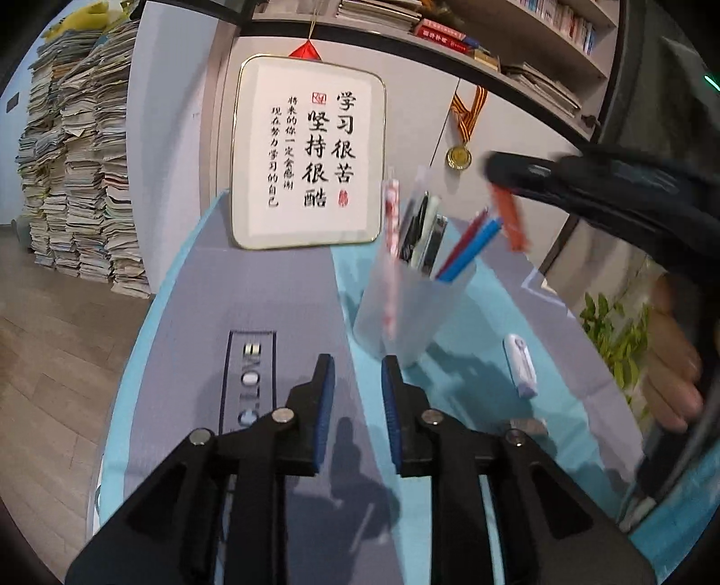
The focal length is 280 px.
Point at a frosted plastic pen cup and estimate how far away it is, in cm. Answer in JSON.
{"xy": [403, 307], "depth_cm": 18.4}
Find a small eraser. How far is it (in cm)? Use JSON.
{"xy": [516, 348], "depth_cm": 25.6}
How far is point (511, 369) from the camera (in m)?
0.25
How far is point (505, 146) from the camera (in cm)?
57.1
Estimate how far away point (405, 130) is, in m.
0.55
